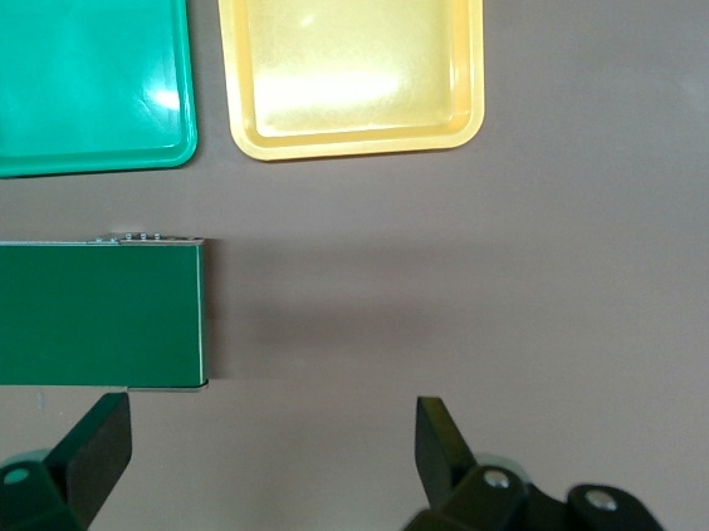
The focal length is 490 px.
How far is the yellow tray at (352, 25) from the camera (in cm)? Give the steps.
Actual size ≈ 26.6 cm
Opposite edges: (224, 44), (482, 37)
Size in the image = sqrt((482 - 224)^2 + (44 - 37)^2) = 258 px
Depth = focal length * actual size / size in the image = 490 * 26.6 / 258 = 50.5 cm
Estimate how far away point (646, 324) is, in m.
0.562
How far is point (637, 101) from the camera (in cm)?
52.6
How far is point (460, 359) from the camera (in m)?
0.569
